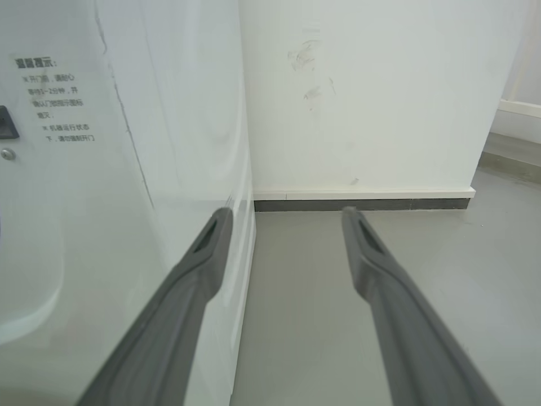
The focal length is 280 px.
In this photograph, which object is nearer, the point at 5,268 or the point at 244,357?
the point at 5,268

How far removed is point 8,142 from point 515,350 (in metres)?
0.786

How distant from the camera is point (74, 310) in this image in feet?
0.864

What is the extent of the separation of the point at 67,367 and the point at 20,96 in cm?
32.8

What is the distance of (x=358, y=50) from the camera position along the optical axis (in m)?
0.677

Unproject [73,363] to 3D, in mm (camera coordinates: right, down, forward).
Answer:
(-229, 186, 323)

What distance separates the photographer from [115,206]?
194mm

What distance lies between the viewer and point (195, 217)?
0.290 m

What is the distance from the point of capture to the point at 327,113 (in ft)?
2.505

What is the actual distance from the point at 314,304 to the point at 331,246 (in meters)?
0.202

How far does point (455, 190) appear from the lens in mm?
841

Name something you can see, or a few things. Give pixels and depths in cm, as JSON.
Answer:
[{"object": "white wall", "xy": [363, 96], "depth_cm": 73.1}]

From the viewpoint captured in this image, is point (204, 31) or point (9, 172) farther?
point (204, 31)

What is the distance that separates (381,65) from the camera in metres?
0.690

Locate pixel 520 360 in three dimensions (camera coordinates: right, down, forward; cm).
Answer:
(46.6, 29.3, 47.7)

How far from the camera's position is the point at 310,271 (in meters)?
0.705

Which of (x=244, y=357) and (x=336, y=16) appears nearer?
(x=244, y=357)

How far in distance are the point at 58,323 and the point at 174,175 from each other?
0.198 metres
